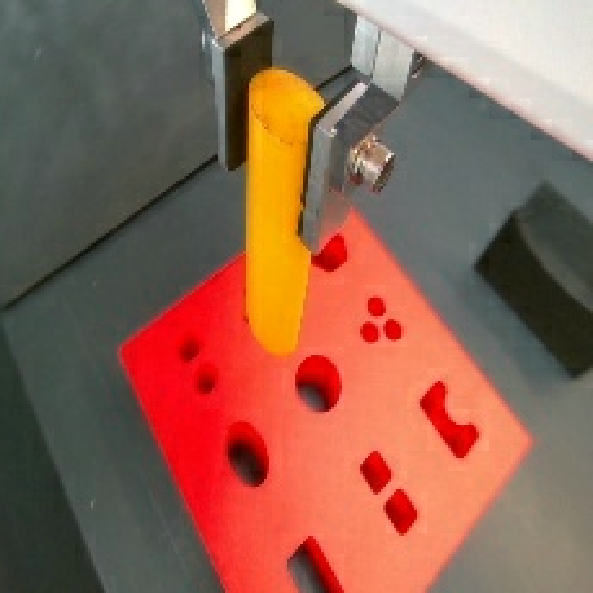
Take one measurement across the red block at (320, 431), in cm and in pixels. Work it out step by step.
Physical span ≈ 22.8 cm
Edges: (198, 524), (451, 334)
Span in the image = sqrt((451 - 198)^2 + (524 - 334)^2) = 316 px
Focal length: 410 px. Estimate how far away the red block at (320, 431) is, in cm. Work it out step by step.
Depth = focal length * physical span / span in the image = 410 * 22.8 / 316 = 29.6 cm
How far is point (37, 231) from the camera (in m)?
0.380
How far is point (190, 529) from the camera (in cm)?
31.2
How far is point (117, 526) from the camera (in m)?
0.311
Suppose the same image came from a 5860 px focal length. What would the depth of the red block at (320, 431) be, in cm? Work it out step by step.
Depth = focal length * physical span / span in the image = 5860 * 22.8 / 316 = 422.8 cm
